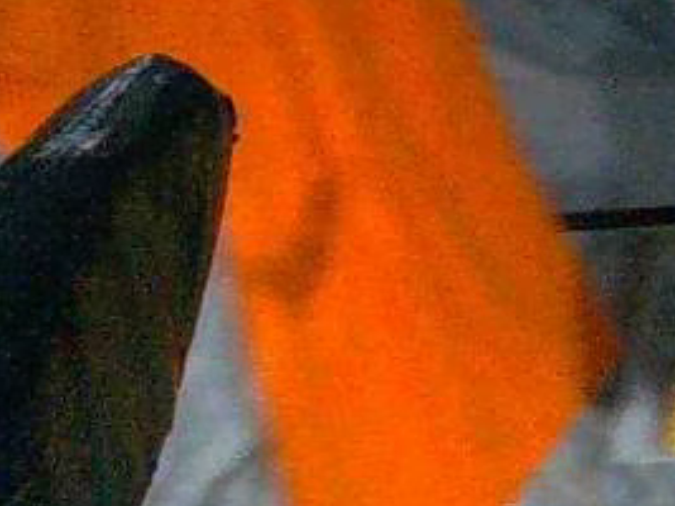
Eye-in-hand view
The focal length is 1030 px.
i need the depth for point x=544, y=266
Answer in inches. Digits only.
32.5
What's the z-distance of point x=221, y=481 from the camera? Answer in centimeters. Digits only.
108.1
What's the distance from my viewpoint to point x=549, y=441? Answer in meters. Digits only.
0.850
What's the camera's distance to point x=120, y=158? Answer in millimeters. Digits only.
80
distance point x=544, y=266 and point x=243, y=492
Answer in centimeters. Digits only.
41.3
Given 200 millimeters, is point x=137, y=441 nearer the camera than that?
Yes.
